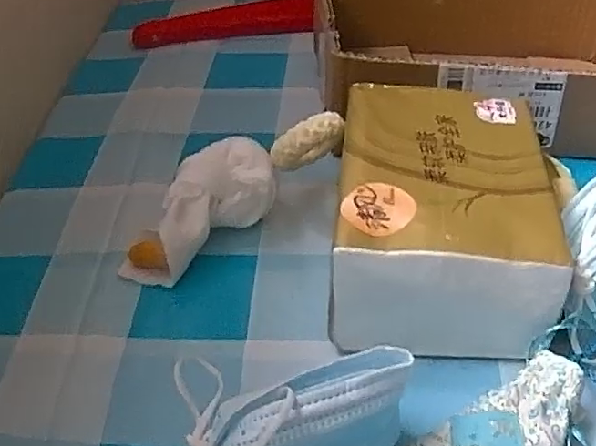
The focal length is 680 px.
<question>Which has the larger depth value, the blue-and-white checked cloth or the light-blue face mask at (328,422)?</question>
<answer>The blue-and-white checked cloth</answer>
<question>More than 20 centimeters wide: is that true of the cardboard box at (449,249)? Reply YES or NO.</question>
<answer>NO</answer>
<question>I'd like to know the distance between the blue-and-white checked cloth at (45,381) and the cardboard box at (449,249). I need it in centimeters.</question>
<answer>18 centimeters</answer>
